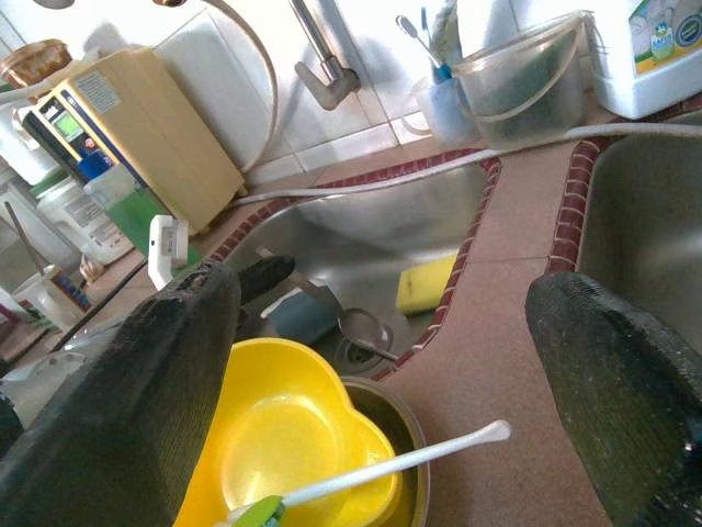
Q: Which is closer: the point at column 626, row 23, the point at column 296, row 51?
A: point at column 626, row 23
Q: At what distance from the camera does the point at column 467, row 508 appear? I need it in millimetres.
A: 205
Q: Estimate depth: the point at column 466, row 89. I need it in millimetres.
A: 428
